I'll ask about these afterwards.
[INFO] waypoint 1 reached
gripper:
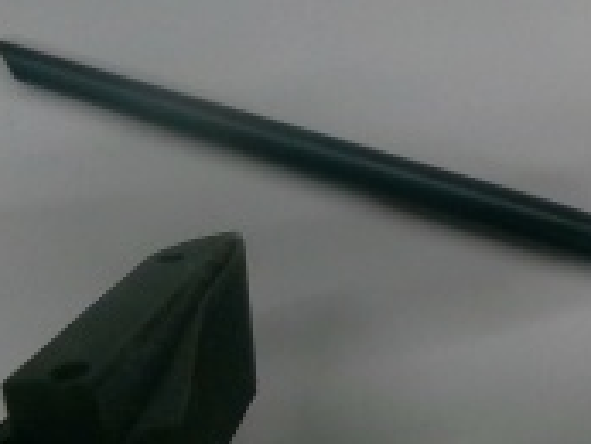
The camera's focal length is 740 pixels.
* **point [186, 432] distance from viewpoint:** 3.1 in.
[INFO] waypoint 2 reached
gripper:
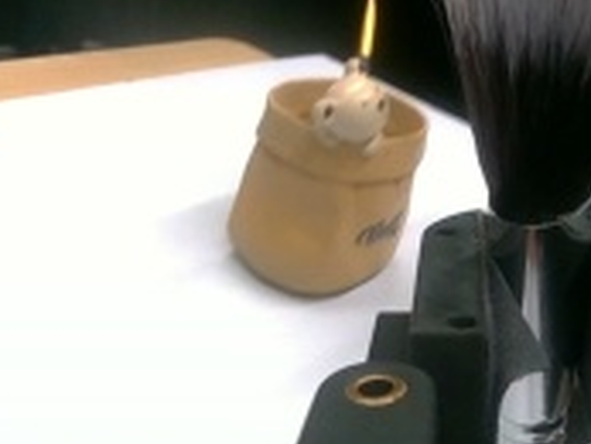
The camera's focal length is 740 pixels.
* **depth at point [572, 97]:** 3.0 in.
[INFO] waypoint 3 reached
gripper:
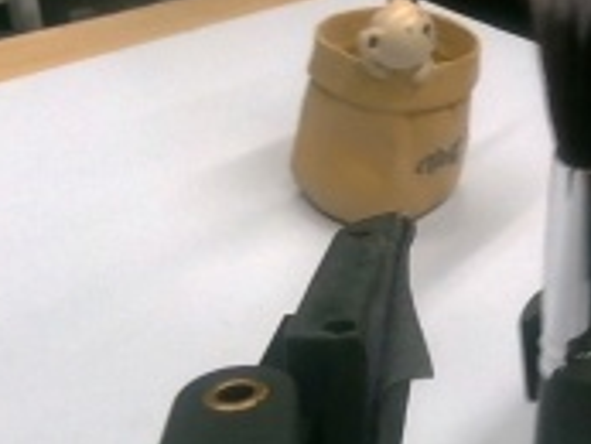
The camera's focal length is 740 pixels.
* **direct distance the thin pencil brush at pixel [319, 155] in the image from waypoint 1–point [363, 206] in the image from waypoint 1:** 0.4 in.
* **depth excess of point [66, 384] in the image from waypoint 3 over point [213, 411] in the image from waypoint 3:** 7.8 in.
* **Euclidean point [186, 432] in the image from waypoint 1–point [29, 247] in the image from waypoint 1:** 2.3 in.
